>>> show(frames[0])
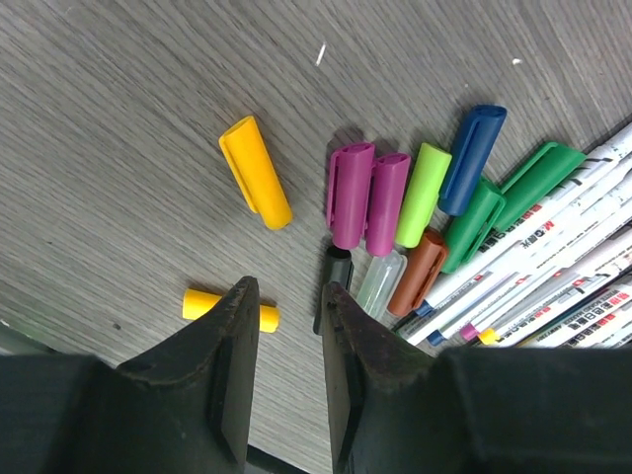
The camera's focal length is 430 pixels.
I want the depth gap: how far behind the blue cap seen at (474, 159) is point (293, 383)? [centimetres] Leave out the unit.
6.4
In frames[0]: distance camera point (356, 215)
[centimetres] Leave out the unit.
16.2
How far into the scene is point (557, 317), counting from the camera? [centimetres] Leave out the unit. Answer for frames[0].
22.3
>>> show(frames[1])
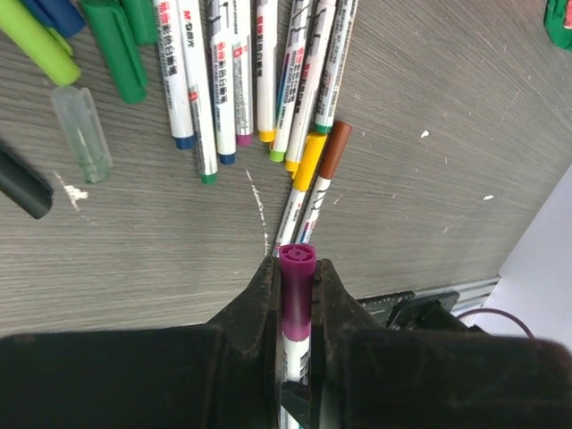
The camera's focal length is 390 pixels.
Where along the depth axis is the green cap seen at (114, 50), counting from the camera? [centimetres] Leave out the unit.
15.8
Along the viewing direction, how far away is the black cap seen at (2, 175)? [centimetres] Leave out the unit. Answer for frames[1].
15.8
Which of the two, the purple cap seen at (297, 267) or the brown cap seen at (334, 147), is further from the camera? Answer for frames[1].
brown cap
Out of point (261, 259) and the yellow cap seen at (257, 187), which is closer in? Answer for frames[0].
yellow cap seen at (257, 187)
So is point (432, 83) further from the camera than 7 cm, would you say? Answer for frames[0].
yes
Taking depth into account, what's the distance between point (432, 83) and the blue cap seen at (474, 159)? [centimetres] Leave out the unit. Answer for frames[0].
3.1
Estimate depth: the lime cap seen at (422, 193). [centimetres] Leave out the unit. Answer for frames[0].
16.2
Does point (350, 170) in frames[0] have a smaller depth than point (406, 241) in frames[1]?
yes
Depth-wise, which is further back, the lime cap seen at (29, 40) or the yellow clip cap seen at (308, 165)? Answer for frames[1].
yellow clip cap
